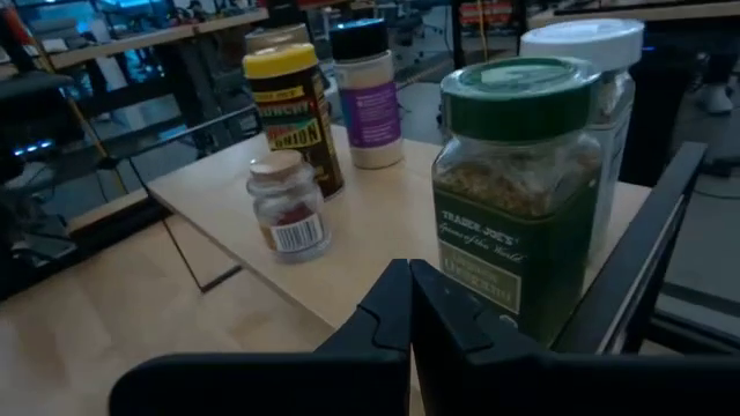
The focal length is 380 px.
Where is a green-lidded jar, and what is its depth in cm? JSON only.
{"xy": [517, 163], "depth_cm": 10.5}
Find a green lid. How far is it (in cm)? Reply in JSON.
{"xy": [520, 98], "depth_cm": 9.6}
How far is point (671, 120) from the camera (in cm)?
162.1
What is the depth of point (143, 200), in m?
0.688
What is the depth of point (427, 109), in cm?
333.0
